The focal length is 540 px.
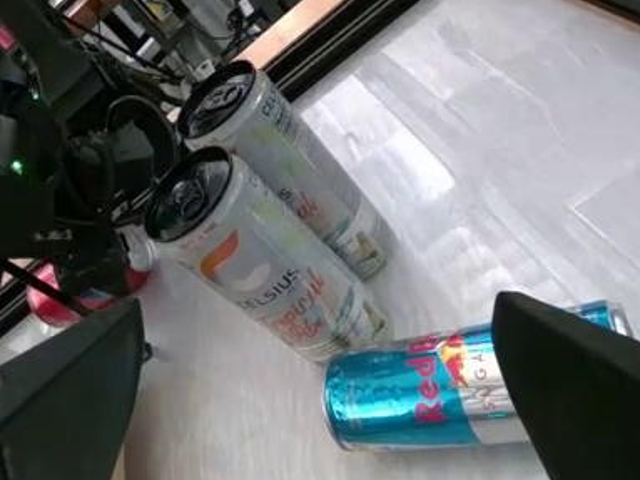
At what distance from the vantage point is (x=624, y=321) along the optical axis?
22.6 centimetres

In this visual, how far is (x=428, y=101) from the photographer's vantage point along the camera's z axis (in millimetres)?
442

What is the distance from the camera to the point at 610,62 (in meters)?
0.362

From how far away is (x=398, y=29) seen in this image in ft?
1.739

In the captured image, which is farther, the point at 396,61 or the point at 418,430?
the point at 396,61

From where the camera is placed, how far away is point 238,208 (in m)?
0.235

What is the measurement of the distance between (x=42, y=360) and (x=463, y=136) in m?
0.366

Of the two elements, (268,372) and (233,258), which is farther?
(268,372)

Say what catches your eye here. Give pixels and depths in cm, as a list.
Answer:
- blue can (467,378): 23.7 cm

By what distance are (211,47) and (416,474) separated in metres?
3.095

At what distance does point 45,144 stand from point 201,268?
0.540 feet

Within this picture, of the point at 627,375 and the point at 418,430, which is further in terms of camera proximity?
the point at 418,430

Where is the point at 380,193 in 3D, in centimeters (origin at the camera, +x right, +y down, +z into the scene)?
(4.4, -3.5, 41.2)

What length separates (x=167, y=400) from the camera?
0.414 metres

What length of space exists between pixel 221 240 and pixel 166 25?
3314 mm

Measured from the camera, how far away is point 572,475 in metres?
0.090

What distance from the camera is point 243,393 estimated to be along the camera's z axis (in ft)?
1.230

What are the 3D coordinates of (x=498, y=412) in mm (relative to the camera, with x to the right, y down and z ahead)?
(72, 70, 230)
